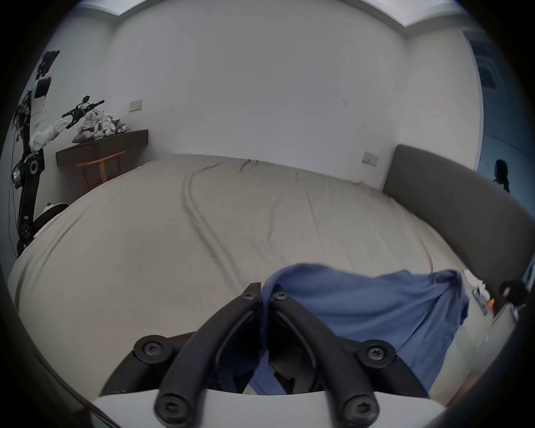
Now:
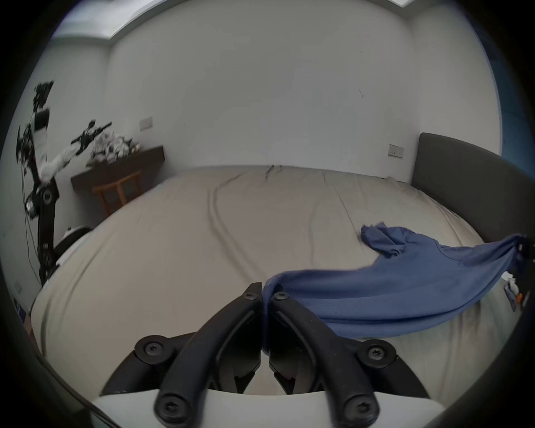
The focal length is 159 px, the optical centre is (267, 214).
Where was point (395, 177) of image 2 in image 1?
[367, 183]
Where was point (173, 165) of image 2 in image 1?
[156, 149]
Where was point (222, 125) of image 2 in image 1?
[207, 116]
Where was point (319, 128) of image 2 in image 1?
[298, 130]
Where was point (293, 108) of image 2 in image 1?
[276, 108]
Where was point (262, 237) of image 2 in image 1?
[227, 217]
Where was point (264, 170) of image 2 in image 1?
[241, 162]
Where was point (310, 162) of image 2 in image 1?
[286, 161]
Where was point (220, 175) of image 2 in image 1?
[198, 163]
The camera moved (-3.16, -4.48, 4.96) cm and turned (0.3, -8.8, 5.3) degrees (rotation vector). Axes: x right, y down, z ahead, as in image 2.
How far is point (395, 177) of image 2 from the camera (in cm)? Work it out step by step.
In image 1: (367, 183)
Lens distortion: too large to triangulate
Estimated depth ≈ 109.2 cm
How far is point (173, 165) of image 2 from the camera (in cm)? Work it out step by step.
In image 1: (156, 149)
Lens distortion: too large to triangulate
Estimated depth ≈ 120.1 cm
